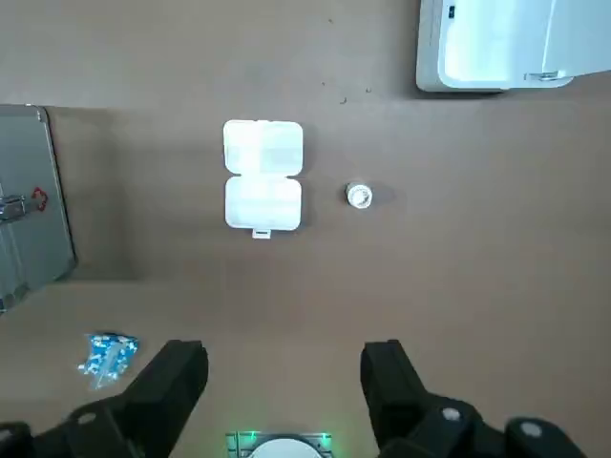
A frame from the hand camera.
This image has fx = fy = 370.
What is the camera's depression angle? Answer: 73 degrees
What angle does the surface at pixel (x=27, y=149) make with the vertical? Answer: 2 degrees
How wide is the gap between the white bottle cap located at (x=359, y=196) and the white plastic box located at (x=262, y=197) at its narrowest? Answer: 64 mm
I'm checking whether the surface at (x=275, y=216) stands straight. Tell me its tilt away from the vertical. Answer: 77 degrees
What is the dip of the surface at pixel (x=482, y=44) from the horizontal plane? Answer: 1 degree
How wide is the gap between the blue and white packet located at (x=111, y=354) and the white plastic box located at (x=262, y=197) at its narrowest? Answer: 271 mm
